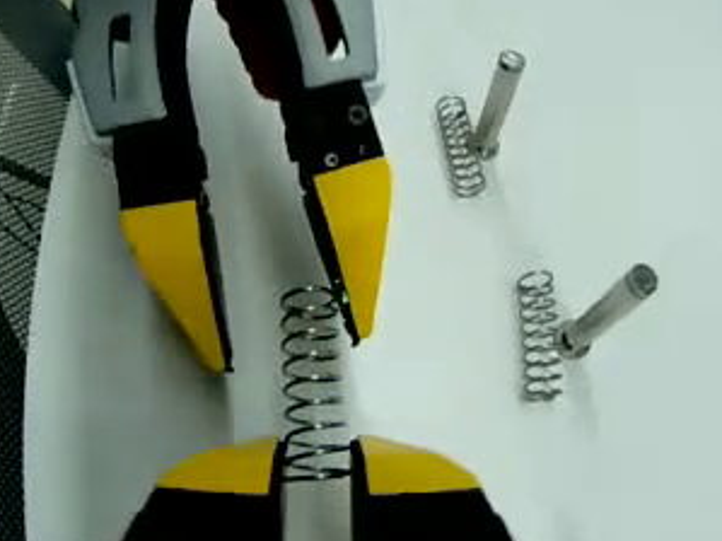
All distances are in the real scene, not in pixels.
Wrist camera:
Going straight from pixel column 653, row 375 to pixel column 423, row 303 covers 4.2 inches.
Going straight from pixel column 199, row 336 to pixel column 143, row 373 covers 2.7 inches.
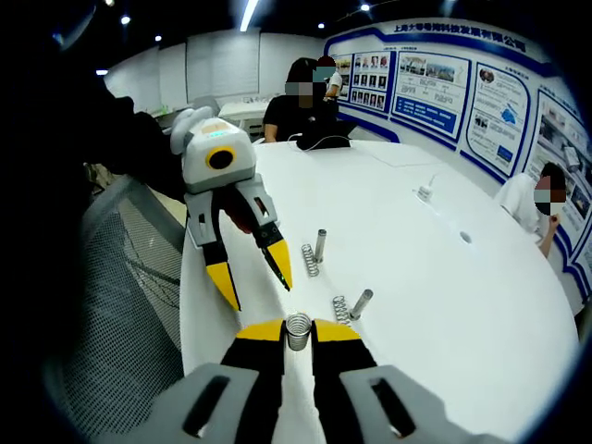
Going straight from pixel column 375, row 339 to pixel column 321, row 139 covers 27.0 inches.
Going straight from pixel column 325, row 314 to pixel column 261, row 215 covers 5.6 inches.
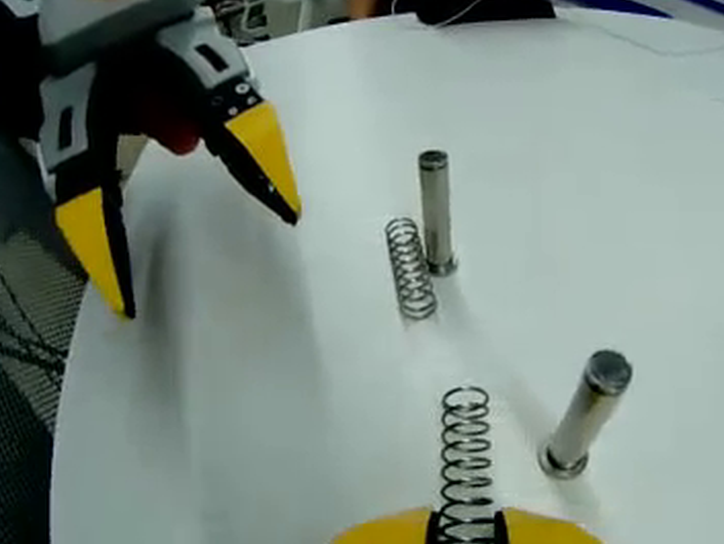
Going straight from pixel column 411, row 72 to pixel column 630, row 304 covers 12.9 inches.
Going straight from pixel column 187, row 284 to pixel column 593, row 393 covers 8.0 inches.
